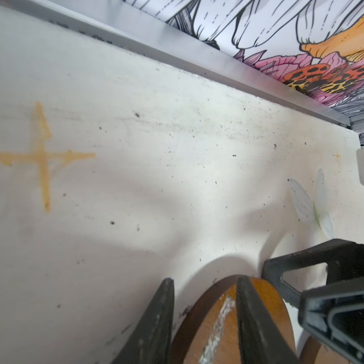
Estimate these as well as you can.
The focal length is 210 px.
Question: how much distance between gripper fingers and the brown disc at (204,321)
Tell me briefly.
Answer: The brown disc at (204,321) is located 0.7 inches from the end effector's fingertips.

